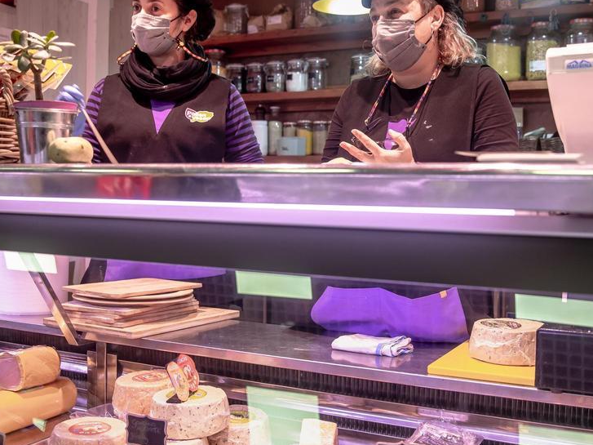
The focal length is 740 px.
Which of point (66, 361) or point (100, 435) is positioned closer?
point (100, 435)

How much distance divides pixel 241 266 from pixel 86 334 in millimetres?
854

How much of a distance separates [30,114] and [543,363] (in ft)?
3.11

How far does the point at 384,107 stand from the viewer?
2.45m

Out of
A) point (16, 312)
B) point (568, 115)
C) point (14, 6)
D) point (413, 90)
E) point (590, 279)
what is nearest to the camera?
point (590, 279)

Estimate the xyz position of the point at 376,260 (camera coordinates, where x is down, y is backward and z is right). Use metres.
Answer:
(0.05, -0.87, 0.09)

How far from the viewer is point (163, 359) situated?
1.70 meters

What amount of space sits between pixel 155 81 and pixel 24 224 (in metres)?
1.63

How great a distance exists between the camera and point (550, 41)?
14.3 feet

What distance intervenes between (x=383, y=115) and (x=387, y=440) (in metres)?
1.24

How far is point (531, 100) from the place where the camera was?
480 cm

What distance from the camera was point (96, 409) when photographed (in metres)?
1.72

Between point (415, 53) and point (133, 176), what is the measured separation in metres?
1.55

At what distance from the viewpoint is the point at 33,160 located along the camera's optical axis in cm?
130

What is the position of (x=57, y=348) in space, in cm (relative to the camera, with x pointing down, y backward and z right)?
(31, -184, -58)

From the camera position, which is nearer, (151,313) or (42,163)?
(42,163)

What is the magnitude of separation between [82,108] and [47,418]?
753mm

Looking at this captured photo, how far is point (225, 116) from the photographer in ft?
8.87

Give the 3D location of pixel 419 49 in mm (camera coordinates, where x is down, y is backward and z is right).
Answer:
(-550, -2341, 392)

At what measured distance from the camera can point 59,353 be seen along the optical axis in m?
1.83

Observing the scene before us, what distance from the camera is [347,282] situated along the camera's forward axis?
3.86ft

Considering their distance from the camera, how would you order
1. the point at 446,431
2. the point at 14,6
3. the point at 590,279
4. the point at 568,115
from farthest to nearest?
1. the point at 14,6
2. the point at 446,431
3. the point at 568,115
4. the point at 590,279
